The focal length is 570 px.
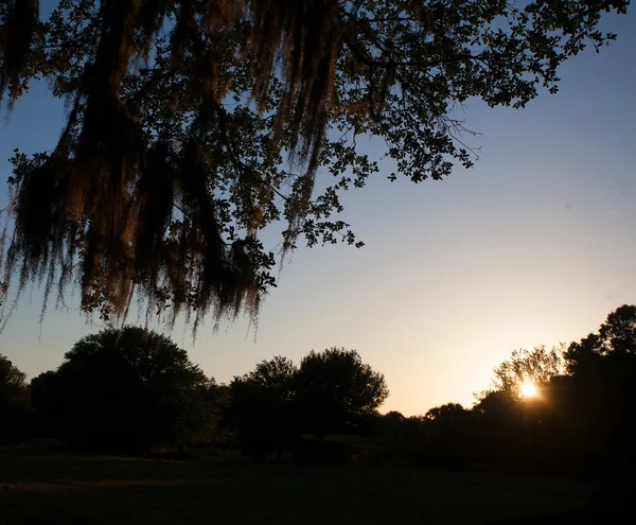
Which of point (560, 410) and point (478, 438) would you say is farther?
point (560, 410)

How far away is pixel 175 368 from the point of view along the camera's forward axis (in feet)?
148

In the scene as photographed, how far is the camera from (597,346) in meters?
41.4

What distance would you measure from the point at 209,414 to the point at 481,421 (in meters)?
43.2

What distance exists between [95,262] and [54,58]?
4568 mm

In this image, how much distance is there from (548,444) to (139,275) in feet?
15.5

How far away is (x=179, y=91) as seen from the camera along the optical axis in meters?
8.45

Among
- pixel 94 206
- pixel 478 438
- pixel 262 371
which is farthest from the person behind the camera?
pixel 262 371

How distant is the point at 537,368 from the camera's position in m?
54.6

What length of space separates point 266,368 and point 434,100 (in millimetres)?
40293

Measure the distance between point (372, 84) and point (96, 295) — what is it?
17.0 feet

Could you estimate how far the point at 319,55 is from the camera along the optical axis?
259 inches

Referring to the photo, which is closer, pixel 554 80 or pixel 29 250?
pixel 29 250

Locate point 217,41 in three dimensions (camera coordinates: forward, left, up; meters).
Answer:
(7.52, 1.33, 2.93)

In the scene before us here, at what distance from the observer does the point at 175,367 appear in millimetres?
45156

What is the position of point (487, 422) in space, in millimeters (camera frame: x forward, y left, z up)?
(5742, -1717, -1626)

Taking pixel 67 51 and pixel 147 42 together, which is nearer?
pixel 147 42

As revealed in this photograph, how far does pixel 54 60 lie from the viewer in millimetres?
9102

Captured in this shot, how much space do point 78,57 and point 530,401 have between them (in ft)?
34.8

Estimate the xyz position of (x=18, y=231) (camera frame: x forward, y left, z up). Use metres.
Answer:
(6.36, 3.37, 0.35)

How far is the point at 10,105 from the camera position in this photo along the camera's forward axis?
6.55m

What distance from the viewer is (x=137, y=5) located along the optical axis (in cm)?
645

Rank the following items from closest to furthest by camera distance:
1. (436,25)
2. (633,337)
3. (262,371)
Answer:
(436,25) → (633,337) → (262,371)
